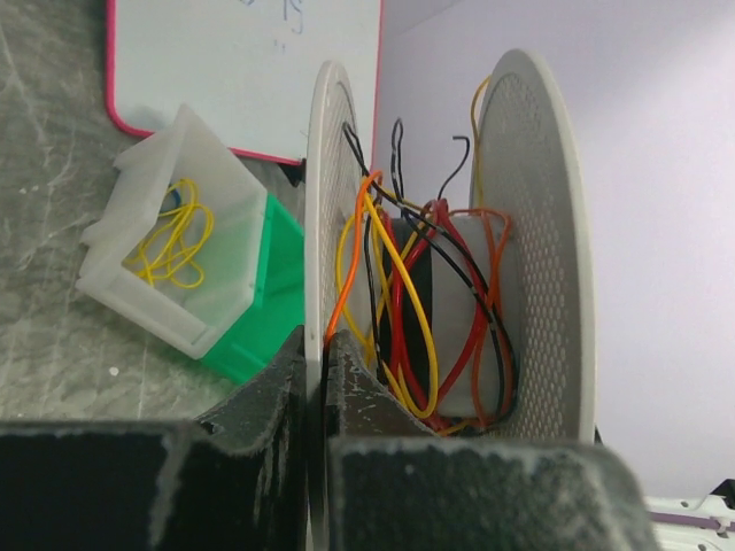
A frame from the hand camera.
Depth of point 163,354 from the viewer? Answer in a sentence. Answer: Seen from the camera, point 163,354 lies at a depth of 41 cm.
How far away does point 520,521 sit from the point where this was shot? Answer in a sentence. Answer: The depth at point 520,521 is 3 cm.
Is point 43,226 nearer the camera than point 538,23, or is it the reverse? Answer in a sentence. Answer: Between point 43,226 and point 538,23, the one closer to the camera is point 43,226.
How much depth separates point 208,395 from point 289,227? Answer in a sentence. Answer: Point 289,227 is more remote from the camera than point 208,395 by 9 cm.
What distance separates point 31,39 from the camera? Answer in a sentence. Answer: Point 31,39 sits 39 cm from the camera.
Please estimate how far point 208,395 lies from point 163,354. Answer in a sentence. Answer: A straight line from point 208,395 to point 163,354 would be 6 cm long.
